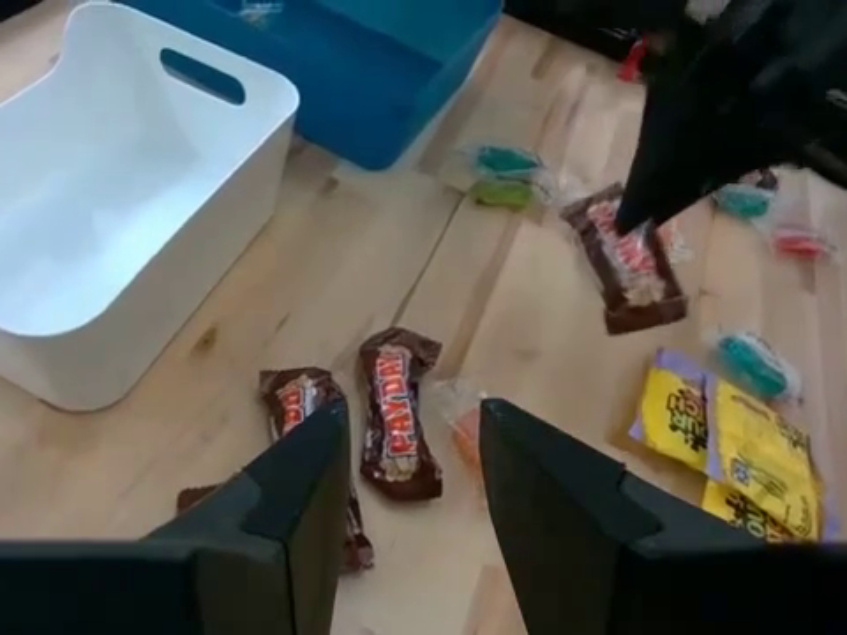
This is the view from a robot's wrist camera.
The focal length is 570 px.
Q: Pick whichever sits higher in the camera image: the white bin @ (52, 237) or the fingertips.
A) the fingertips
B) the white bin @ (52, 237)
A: B
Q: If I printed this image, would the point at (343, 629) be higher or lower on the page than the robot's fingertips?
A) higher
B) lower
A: B
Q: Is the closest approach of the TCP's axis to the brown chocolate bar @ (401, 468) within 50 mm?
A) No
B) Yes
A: A
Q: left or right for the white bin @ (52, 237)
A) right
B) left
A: B
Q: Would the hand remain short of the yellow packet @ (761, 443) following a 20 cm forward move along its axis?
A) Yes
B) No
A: B
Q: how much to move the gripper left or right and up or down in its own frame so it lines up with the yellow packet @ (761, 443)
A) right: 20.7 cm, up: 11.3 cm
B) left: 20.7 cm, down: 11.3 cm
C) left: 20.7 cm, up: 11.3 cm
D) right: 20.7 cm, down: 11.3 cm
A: D
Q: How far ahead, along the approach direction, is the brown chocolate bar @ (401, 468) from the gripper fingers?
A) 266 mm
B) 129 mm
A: B
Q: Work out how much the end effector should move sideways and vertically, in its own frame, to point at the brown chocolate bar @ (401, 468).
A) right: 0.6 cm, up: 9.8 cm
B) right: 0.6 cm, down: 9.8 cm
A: B
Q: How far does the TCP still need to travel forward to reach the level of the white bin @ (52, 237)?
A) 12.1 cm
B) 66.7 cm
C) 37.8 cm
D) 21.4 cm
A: D
